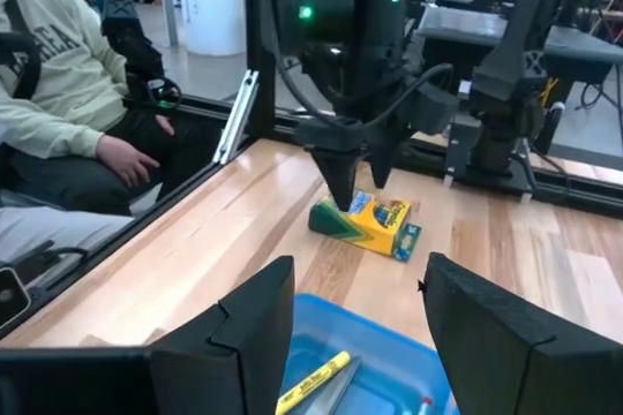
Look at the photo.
fingertips to the yellow-green crayon box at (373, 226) along approach axis: 0.269 metres.
lateral move to align with the yellow-green crayon box: Right by 0.043 metres.
